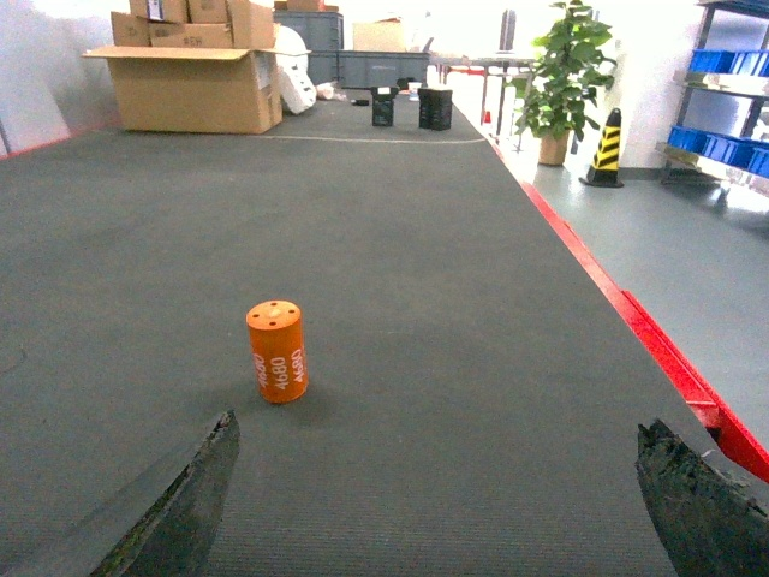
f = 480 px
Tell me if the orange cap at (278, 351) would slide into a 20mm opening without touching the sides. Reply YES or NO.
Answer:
NO.
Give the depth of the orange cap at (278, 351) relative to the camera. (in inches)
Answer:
15.4in.
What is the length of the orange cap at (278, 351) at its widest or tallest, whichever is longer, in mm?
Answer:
89mm.
